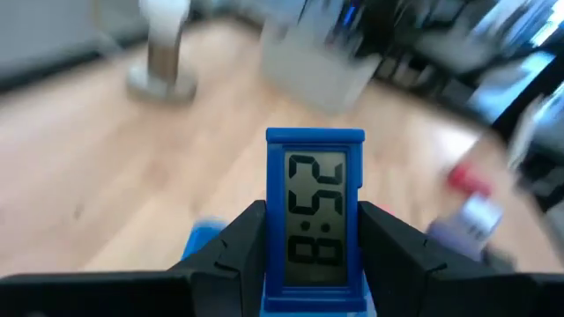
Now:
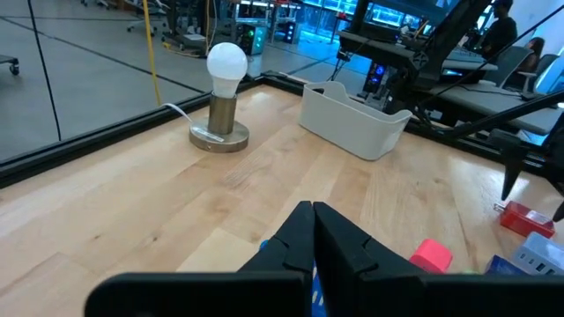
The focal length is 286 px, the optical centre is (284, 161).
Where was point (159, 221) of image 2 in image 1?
[86, 190]
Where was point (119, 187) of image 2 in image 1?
[35, 149]
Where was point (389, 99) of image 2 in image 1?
[360, 41]
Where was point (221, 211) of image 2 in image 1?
[160, 176]
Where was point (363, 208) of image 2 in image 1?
hidden
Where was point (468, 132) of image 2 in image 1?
[433, 85]
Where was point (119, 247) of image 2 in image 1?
[34, 224]
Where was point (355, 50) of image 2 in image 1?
out of view
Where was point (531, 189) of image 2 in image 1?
[480, 147]
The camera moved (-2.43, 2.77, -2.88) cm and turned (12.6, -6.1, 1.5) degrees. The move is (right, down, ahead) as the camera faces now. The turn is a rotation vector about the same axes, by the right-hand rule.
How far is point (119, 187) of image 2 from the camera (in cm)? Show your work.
In image 1: (35, 149)
Lens distortion: small
Without the rotation = (35, 149) rotated by (-12.6, 6.1, -1.5) degrees = (81, 217)
Disparity in x = 81 - 119 = -38 px
Pixels from centre = 81 - 284 = -203 px
Depth = (focal length * move right - pixels from centre * move ahead) / disparity = (286 * (-2.43) - (-203) * (-2.88)) / (-38) = (-694.98 - 584.64) / (-38) = -1279.62 / (-38) = 33.7 cm
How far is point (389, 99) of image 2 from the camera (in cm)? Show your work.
In image 1: (360, 41)
Lens distortion: small
Without the rotation = (360, 41) rotated by (-12.6, 6.1, -1.5) degrees = (385, 105)
Disparity in y = 105 - 99 = 6 px, too small to triangulate
Depth ≈ 71.5 cm
